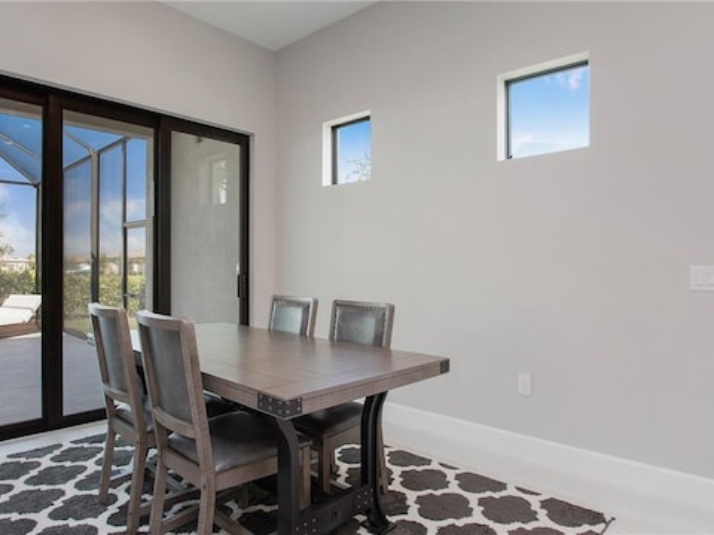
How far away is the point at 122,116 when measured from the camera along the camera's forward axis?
147 inches

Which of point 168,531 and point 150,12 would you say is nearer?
point 168,531

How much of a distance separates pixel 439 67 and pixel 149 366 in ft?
9.25

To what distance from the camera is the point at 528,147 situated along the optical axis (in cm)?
322

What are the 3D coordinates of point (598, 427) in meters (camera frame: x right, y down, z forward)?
(1.34, 0.89, 2.85)

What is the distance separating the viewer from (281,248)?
4.70 m

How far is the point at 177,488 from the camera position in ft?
7.46

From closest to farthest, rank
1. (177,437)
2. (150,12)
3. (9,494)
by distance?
(177,437) → (9,494) → (150,12)

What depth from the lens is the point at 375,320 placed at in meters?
2.60

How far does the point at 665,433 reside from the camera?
265 cm

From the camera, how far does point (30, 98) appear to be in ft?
10.6

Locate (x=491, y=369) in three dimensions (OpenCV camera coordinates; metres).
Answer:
(0.87, 0.66, 3.28)

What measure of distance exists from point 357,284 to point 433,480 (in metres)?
1.75

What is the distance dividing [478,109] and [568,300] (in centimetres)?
137

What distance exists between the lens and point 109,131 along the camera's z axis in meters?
3.72

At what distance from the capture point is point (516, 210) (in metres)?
3.16

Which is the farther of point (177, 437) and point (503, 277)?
point (503, 277)

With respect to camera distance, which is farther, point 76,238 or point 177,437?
point 76,238

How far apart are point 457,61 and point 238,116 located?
2.03 meters

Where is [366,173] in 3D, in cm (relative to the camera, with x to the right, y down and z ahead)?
(7, -79, 411)

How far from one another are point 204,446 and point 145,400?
2.77 feet

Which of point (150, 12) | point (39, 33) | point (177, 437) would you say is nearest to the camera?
point (177, 437)

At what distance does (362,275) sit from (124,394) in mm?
2247
